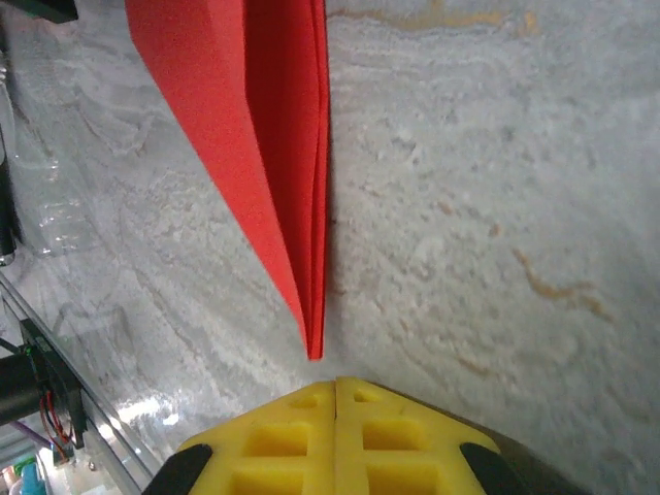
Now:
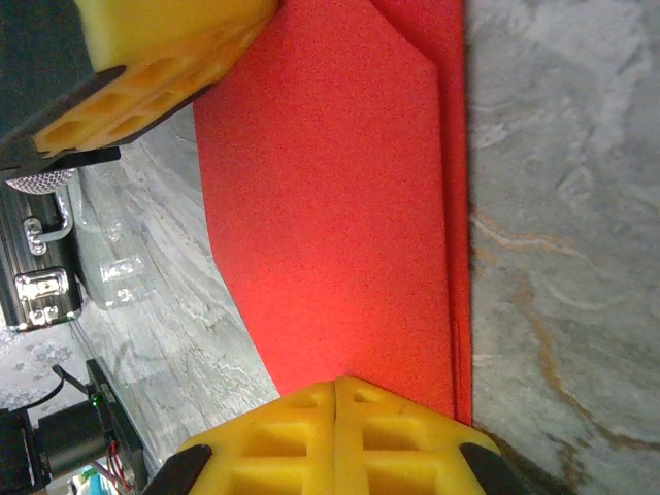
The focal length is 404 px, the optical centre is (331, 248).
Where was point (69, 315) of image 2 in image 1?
[1, 259]
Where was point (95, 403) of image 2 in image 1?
[28, 354]
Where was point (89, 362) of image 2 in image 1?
[22, 322]
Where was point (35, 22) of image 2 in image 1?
out of view
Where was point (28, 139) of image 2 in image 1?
out of view
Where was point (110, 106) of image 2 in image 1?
out of view
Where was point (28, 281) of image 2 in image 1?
out of view
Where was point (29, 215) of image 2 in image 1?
out of view
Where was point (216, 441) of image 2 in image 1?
on the gripper
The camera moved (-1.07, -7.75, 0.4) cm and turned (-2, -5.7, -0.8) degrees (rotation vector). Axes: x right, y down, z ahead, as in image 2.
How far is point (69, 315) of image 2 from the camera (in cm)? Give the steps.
Same point in image 1: (1, 259)
Lens distortion: small
Without the rotation = (1, 259) rotated by (2, 5.7, 0.8) degrees = (63, 241)
Parallax in y = 241 − 315 = -74 px
Pixels from centre = 241 − 248 = -7 px
Depth = (focal length × move down − pixels from centre × move ahead) ÷ parallax = (404 × (-7.75) − (-7) × 0.4) ÷ (-74) = (-3131 − (-2.8)) ÷ (-74) = -3128.2 ÷ (-74) = 42.3 cm
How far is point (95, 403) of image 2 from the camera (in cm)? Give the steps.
Same point in image 1: (28, 354)
Lens distortion: small
Without the rotation = (28, 354) rotated by (2, 5.7, 0.8) degrees = (87, 329)
Parallax in y = 329 − 403 = -74 px
Pixels from centre = 329 − 248 = 81 px
Depth = (focal length × move down − pixels from centre × move ahead) ÷ parallax = (404 × (-7.75) − 81 × 0.4) ÷ (-74) = (-3131 − 32.4) ÷ (-74) = -3163.4 ÷ (-74) = 42.7 cm
